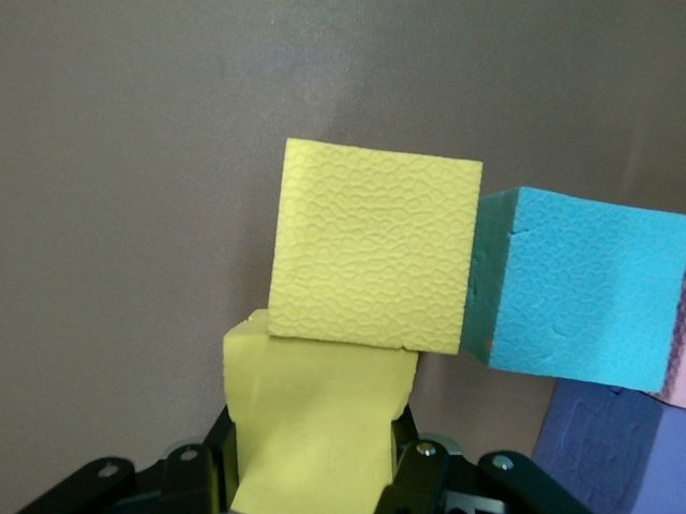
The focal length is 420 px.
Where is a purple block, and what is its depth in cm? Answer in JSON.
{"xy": [611, 444], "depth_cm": 14.7}
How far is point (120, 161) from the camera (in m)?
0.18
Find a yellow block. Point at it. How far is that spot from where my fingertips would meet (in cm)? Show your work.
Where the fingertips would meet: at (318, 409), depth ≈ 16.4 cm
Yellow block: at (313, 404), depth ≈ 12.4 cm
Ahead = object depth - fingertip depth = 12.4 - 16.4 = -4.0 cm
Right of the fingertips ≈ 0.1 cm
Down from the fingertips ≈ -1.6 cm
Distance = √(ahead² + right² + down²) = √((-4.0)² + 0.1² + (-1.6)²) = 4.3 cm
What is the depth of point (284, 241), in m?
0.12
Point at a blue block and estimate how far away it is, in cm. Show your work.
Position in the image: (575, 277)
Edges: (561, 376), (587, 200)
Apparent size = √((587 - 561)² + (376 - 200)²) = 178 px
Actual size ≈ 5.4 cm
Depth = focal length · actual size / apparent size = 420 · 5.4 / 178 = 12.7 cm
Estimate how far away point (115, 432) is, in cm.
18.8
